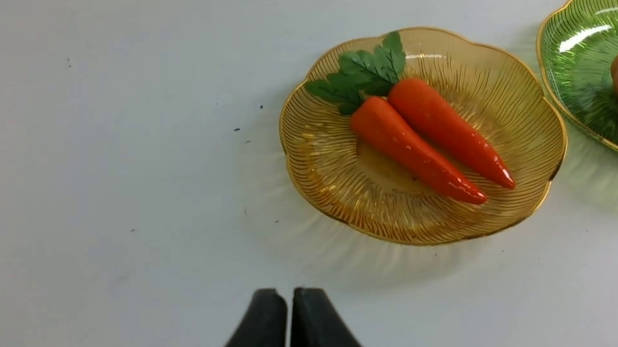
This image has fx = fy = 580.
**In terms of depth, which comes first from the camera: the spot at x=199, y=276 or the spot at x=90, y=155?**
The spot at x=199, y=276.

**The amber plate at x=510, y=96: less than 9 inches from camera?**
No.

**Along the viewing direction, how far away is the spot at x=501, y=268?**
18.8 inches.

**how far away is the spot at x=218, y=156 from the camera in this shot**
21.7 inches.

**Find the distance between the spot at x=588, y=317 and the camera.**
17.9 inches.

